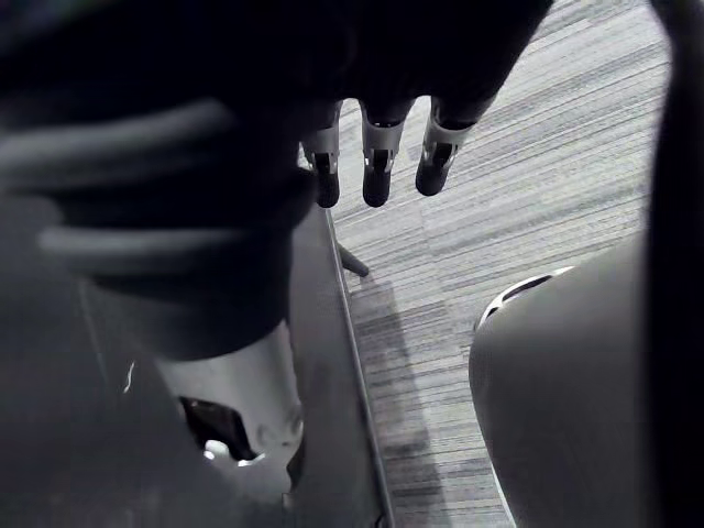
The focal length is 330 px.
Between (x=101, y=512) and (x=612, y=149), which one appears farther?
(x=612, y=149)

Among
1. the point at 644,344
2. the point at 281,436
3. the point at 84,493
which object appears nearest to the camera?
the point at 281,436

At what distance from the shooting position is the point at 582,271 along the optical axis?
0.138m

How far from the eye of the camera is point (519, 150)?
61.3 centimetres

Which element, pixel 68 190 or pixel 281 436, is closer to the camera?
pixel 68 190

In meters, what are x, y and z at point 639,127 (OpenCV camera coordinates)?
(0.482, -0.240, 0.530)

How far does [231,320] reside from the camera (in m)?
0.057

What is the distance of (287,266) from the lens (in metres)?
0.063

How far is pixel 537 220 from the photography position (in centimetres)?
57.9

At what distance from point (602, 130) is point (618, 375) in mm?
630

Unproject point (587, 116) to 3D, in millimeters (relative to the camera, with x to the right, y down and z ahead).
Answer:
(423, -275, 568)

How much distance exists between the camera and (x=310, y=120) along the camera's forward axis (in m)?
0.051

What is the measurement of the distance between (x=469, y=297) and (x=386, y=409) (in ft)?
0.882

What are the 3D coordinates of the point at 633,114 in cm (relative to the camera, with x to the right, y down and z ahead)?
(47.7, -26.3, 53.6)

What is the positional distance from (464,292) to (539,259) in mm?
134

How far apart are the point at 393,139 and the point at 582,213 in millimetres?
560

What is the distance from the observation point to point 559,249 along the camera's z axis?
556mm

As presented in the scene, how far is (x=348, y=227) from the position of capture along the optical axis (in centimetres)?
76.2

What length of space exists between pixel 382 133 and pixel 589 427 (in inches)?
5.07

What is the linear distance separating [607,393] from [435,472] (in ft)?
1.882

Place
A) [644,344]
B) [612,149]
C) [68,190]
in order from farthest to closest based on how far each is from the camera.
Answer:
[612,149] → [644,344] → [68,190]

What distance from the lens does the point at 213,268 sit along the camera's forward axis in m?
0.050
